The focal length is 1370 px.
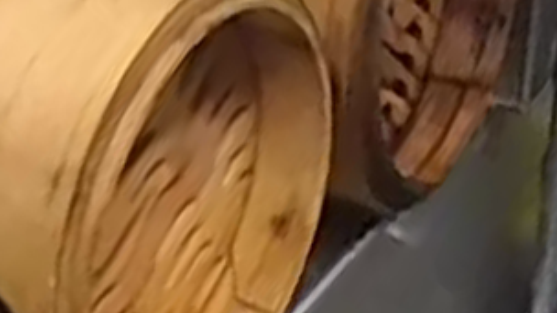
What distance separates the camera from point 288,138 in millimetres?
521

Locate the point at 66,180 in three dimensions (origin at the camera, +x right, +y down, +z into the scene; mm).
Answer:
(-60, 7, 385)

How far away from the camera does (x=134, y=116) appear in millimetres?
401

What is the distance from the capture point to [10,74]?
405 millimetres

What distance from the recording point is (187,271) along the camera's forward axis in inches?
20.06

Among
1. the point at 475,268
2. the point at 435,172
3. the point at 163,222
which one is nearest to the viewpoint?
the point at 163,222

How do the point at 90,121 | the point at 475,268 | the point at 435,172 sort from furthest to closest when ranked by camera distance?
1. the point at 475,268
2. the point at 435,172
3. the point at 90,121

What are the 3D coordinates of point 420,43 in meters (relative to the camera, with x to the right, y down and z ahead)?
(0.067, -0.054, 0.648)

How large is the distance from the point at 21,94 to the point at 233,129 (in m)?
0.125

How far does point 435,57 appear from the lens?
661mm

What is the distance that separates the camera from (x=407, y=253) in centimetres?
82.2

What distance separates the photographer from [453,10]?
658 millimetres

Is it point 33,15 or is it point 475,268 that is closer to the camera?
point 33,15

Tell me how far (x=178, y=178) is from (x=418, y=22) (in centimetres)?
19.8

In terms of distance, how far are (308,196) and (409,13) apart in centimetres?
14.7

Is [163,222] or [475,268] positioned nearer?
[163,222]

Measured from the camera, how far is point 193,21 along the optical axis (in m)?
0.413

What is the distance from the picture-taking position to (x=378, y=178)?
55.6cm

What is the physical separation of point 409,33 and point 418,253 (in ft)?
0.712

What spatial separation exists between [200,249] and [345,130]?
77 millimetres

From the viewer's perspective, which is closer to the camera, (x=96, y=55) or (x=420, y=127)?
(x=96, y=55)

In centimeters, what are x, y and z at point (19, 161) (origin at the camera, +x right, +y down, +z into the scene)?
(-7.5, 0.2, 39.5)
